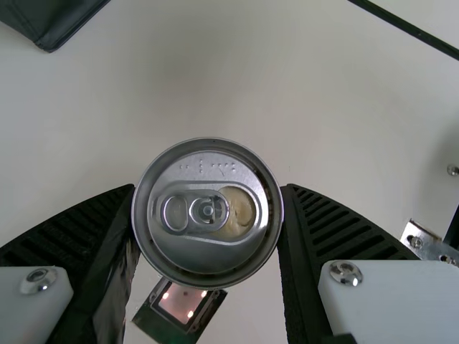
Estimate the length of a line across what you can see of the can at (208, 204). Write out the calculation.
Physical size ≈ 5.6 cm
Opposite edges: (188, 285), (226, 139)
Size in the image = √((226 - 188)² + (285 - 139)²) = 151 px
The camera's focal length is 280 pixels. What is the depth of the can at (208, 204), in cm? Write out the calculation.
Distance = focal length × physical size / size in the image = 280 × 5.6 / 151 = 10.4 cm
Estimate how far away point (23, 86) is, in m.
0.30
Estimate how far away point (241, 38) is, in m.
0.33
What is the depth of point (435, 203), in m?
0.30
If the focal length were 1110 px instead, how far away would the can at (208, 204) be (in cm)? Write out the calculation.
Distance = focal length × physical size / size in the image = 1110 × 5.6 / 151 = 41.2 cm
